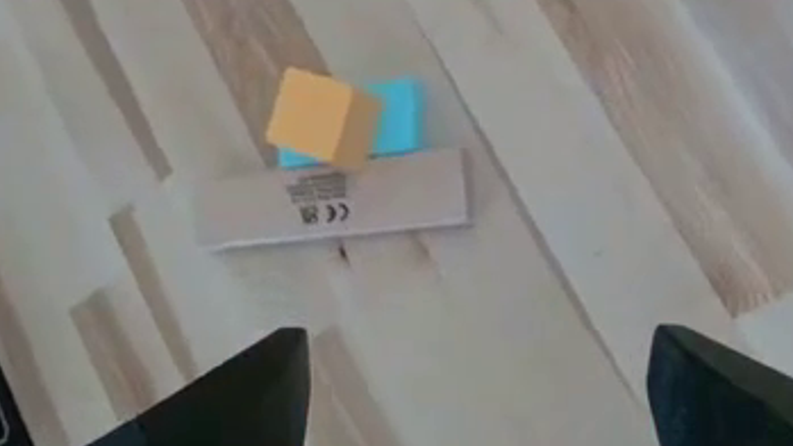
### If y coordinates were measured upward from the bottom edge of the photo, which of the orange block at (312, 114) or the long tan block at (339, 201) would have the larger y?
The orange block.

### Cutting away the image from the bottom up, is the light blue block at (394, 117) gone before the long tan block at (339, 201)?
No.

